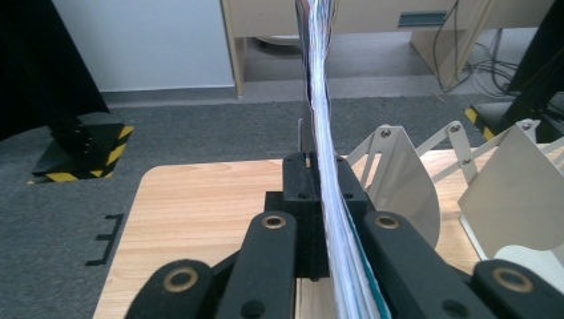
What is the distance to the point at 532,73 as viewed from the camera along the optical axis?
123.3 cm

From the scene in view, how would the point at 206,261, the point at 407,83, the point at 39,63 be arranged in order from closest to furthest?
the point at 206,261
the point at 39,63
the point at 407,83

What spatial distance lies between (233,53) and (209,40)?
0.413 feet

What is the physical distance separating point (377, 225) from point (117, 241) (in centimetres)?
120.1

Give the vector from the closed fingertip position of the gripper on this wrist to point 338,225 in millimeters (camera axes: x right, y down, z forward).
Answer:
(4, 9, -42)

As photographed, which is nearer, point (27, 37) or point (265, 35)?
point (27, 37)

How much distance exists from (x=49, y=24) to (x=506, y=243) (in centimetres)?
141.5

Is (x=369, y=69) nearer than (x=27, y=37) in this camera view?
No

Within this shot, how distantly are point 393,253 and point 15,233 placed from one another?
1488 millimetres

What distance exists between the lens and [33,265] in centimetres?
100.6

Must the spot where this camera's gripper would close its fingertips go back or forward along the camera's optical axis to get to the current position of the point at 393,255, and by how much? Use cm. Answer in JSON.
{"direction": "back", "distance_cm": 5.3}

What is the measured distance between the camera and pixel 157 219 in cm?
37.4

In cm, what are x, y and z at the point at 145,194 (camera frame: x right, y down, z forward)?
(-19.2, 4.9, 40.3)

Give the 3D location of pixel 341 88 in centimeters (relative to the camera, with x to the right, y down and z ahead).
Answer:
(32.9, -40.1, 162.4)

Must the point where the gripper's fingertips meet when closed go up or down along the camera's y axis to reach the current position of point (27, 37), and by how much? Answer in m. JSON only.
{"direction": "up", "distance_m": 0.457}

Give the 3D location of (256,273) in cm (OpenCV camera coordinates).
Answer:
(-0.5, 2.2, 5.6)

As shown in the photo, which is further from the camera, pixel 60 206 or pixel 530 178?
pixel 60 206

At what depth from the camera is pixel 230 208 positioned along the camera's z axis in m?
0.387

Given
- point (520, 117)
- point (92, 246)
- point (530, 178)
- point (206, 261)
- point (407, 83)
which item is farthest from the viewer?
point (407, 83)

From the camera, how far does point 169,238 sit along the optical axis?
35.7 centimetres

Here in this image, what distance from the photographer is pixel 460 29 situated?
4.609 feet

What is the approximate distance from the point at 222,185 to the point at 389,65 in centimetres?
166.8

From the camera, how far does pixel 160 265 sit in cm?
33.4

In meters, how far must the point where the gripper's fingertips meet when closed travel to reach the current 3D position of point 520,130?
0.257

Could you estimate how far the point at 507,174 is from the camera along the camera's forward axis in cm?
27.9

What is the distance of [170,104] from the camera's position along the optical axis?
1568mm

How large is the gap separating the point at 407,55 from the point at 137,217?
192.6cm
